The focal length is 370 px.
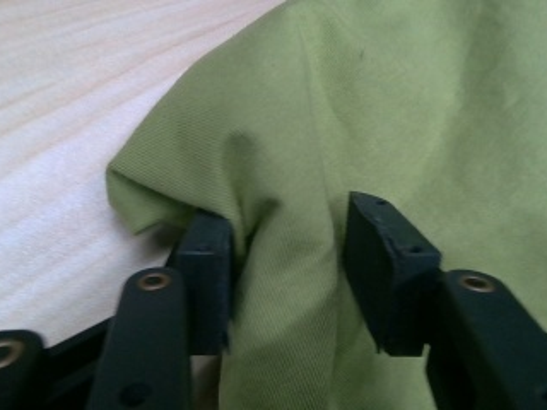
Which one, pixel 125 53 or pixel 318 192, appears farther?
pixel 125 53

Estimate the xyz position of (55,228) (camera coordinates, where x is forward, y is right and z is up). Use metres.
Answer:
(0.100, -0.060, -0.006)

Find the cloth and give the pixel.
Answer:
[414,111]

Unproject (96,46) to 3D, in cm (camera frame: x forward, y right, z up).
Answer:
(12.8, -6.2, 5.6)

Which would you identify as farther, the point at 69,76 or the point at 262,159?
the point at 69,76

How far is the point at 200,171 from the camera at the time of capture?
3.26 inches

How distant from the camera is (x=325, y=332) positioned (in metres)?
0.075

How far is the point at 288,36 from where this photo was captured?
0.096 m

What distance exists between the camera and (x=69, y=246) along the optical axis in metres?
0.099

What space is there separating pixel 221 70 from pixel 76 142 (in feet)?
0.181

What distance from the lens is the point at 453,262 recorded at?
0.379ft

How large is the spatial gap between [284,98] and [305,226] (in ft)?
0.103

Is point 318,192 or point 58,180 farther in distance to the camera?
point 58,180

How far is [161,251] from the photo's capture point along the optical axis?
0.093 m

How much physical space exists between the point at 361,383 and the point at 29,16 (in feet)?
0.511

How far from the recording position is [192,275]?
70mm

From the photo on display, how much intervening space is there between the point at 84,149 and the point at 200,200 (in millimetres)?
53

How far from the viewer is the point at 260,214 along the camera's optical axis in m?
0.083
